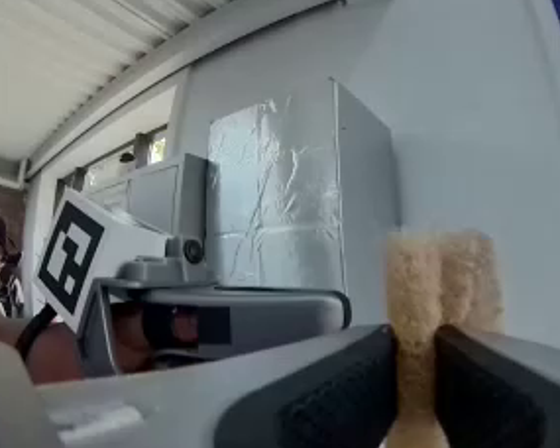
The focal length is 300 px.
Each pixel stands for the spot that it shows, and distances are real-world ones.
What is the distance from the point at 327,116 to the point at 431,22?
742mm

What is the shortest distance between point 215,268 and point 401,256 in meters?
0.84

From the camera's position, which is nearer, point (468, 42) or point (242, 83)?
point (468, 42)

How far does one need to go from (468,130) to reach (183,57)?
5.906ft

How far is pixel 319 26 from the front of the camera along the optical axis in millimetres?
1268

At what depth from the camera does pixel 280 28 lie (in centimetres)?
144.4

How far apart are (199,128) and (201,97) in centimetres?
21.0

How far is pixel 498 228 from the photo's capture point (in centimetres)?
73.2

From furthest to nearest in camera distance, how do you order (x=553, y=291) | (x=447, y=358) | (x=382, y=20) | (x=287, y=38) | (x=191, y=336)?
(x=287, y=38)
(x=382, y=20)
(x=553, y=291)
(x=191, y=336)
(x=447, y=358)

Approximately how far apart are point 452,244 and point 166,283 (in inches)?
6.17

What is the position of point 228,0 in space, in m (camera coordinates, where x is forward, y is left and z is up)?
(1.558, 0.405, 1.247)

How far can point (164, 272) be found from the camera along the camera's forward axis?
0.617ft

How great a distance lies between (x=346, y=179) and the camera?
2.186 feet

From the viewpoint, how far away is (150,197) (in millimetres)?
1017

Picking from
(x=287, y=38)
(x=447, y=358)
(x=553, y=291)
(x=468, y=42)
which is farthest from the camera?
(x=287, y=38)

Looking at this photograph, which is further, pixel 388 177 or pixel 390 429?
pixel 388 177

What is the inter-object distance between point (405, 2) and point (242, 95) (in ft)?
3.05

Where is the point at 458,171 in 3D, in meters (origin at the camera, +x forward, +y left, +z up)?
(0.818, -0.559, 0.161)

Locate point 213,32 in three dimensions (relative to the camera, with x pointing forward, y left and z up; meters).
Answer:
(1.608, 0.462, 1.052)

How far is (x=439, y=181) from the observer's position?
861mm

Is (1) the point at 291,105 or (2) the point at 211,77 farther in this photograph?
(2) the point at 211,77

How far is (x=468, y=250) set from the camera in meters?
0.09

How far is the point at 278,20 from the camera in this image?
141.9 centimetres
